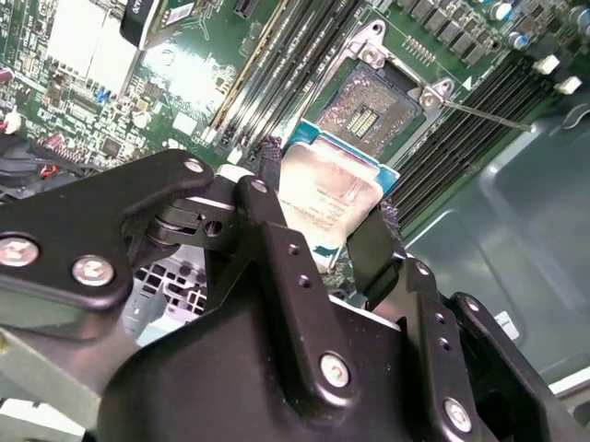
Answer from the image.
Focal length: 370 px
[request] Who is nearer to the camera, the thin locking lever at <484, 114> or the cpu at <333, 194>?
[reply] The cpu, by the look of it.
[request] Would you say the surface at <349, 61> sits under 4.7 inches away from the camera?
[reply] no
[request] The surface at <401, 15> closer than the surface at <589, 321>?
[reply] no
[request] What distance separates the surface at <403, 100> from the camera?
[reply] Roughly 8.9 inches from the viewpoint.
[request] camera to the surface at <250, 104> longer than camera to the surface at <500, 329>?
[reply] yes
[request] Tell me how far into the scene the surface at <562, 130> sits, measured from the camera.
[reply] Depth: 8.5 inches.
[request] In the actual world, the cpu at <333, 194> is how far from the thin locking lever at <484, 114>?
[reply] Roughly 5.8 inches.
